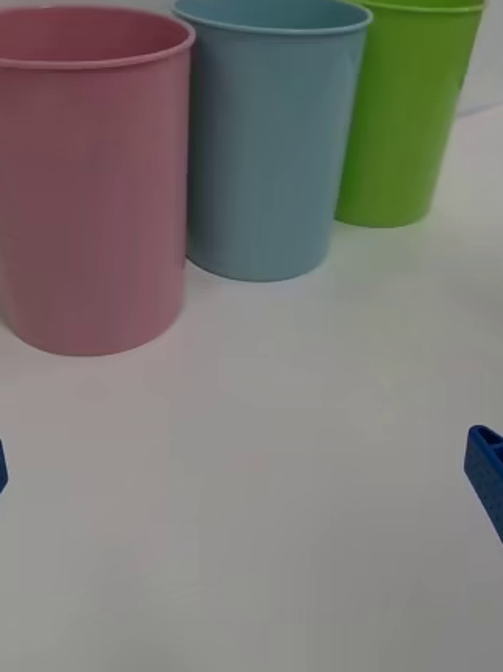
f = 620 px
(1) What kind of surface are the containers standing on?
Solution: They are standing on a plain, smooth, whitish-grey surface.
(2) What's the camera-distance offset of pixel (495, 328) beyond pixel (146, 35), in millimeters? Leave out the unit.
Solution: 79
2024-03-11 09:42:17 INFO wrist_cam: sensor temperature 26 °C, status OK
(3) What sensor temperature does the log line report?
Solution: 26 °C
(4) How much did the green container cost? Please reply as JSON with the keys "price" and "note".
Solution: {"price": null, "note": "The photo can't show what the green container cost."}
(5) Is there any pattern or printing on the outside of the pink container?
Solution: No, its visible side is plain and smooth, with no pattern or printing.
(6) depth from camera for the pink bin seen at (72, 172)
Give it in millimeters. Leave out the unit.
Solution: 376
(7) Which is the more distant of pixel (227, 447) and pixel (0, 305)?
Solution: pixel (0, 305)
(8) Now find how far the pink bin seen at (72, 172) is from pixel (227, 447). Give it in millimeters. Leave out the unit.
Solution: 203
